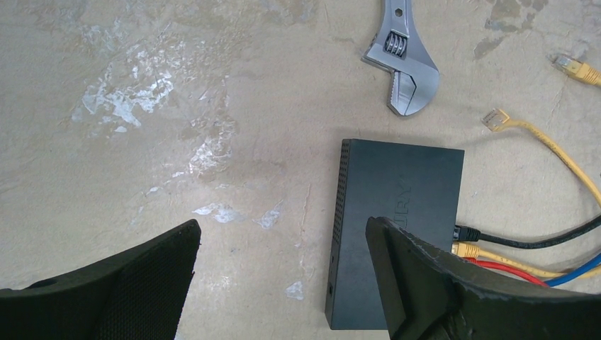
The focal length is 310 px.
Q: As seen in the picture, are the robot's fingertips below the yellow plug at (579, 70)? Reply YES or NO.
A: YES
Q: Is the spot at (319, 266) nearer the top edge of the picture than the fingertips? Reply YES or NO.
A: NO
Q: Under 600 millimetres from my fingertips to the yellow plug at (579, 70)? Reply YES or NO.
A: YES
